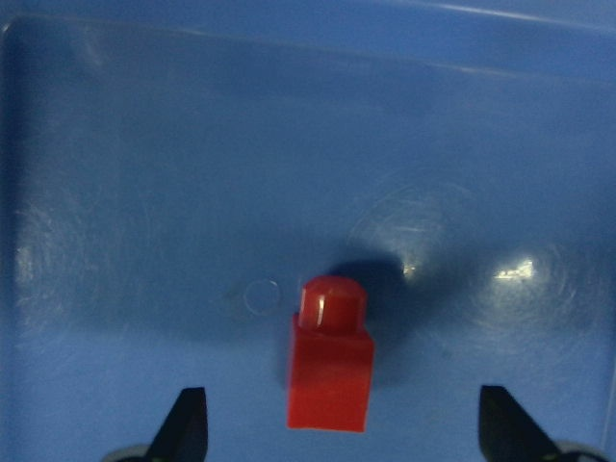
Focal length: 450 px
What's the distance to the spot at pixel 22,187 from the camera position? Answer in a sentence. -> The photo places the spot at pixel 22,187 at a depth of 18.1 cm.
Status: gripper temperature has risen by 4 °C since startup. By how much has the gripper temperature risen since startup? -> It has risen by 4 °C.
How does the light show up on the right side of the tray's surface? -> As bright, shiny glare spots.
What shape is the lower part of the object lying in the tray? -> It is roughly rectangular, like a small box.
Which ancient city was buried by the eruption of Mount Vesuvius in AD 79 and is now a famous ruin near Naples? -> Pompeii was buried by the eruption.
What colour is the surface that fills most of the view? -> The surface is blue.
